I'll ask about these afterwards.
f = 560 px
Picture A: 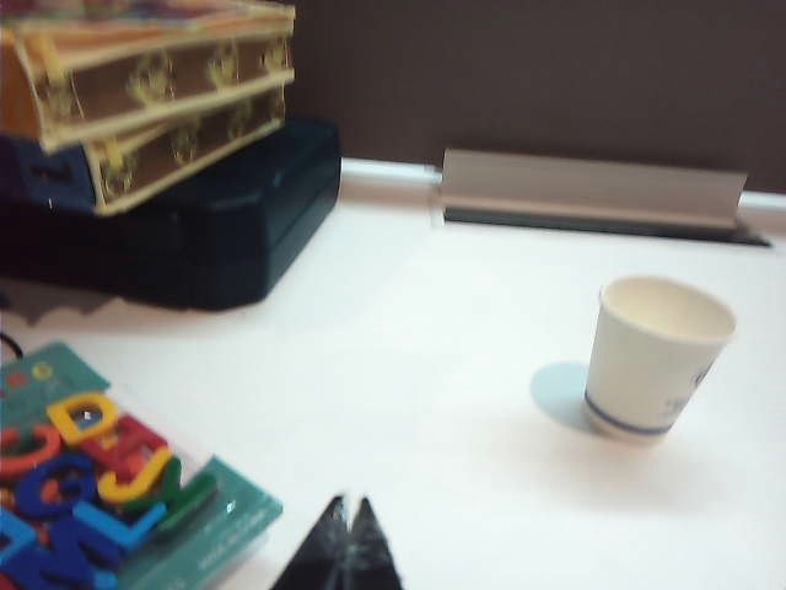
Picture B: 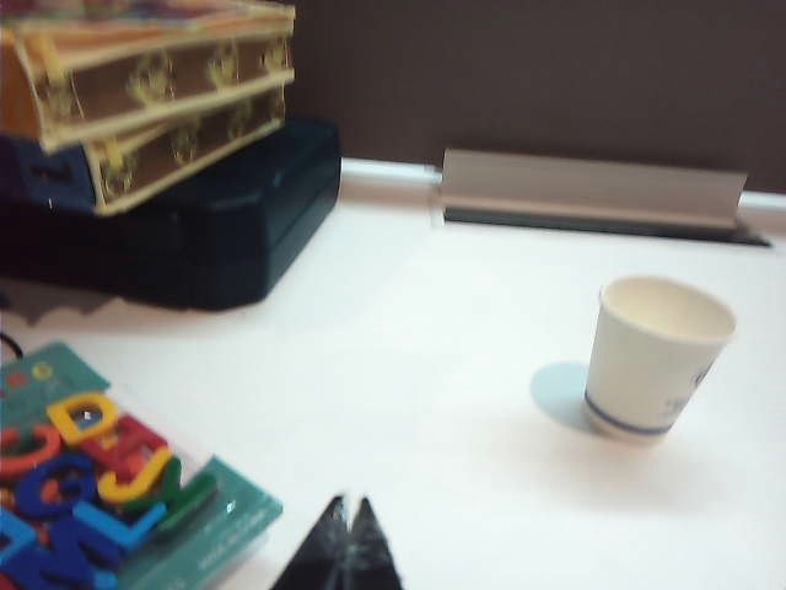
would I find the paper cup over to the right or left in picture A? Right.
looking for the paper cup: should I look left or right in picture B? Right.
